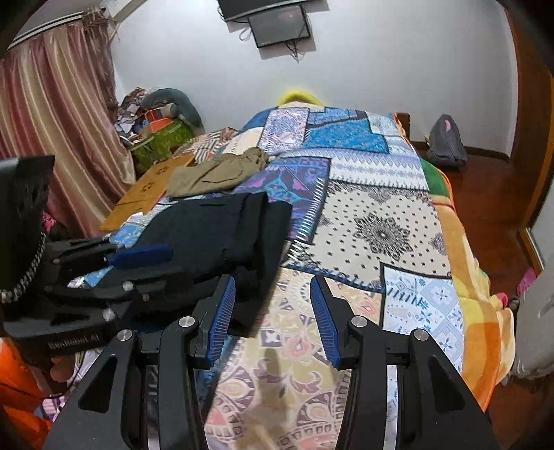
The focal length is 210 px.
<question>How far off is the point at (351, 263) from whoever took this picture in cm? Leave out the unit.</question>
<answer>25.0</answer>
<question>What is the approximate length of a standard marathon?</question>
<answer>About 42.2 kilometres</answer>
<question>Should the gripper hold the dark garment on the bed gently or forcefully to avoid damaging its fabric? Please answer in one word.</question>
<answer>Gently</answer>
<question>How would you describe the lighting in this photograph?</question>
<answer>The room is brightly and fairly evenly lit.</answer>
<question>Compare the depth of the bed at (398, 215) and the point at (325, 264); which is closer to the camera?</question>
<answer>point at (325, 264)</answer>
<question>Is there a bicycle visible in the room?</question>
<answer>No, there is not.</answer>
